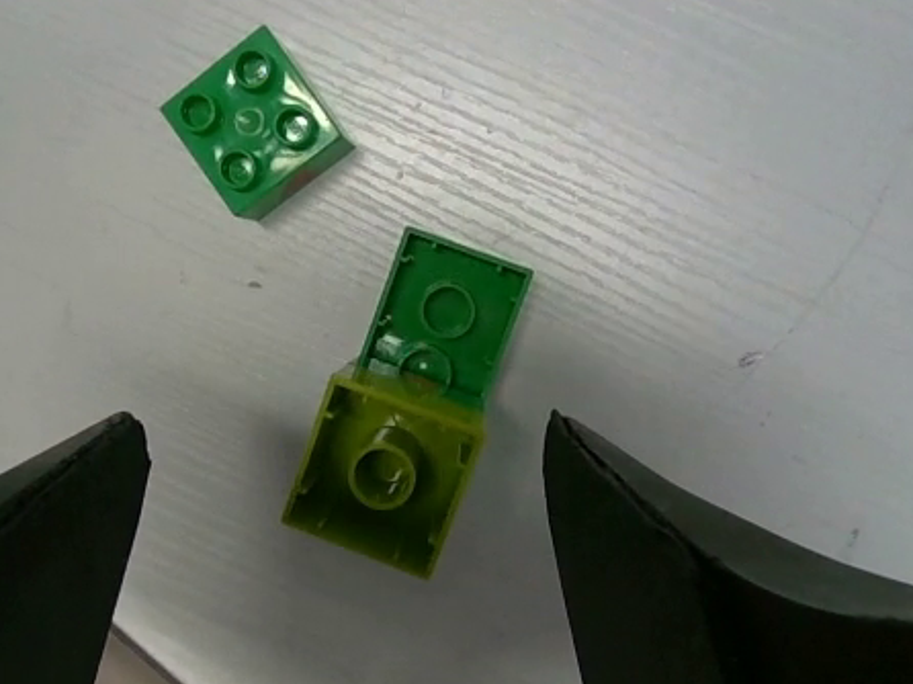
Rotate the picture 270 degrees clockwise. Does the green brick at (250, 119) end up above or below the dark green lego at (392, 447)?
below

In standard image coordinates, where y grows downward, which of the green brick at (250, 119) or the dark green lego at (392, 447) has the larger y value?
the dark green lego

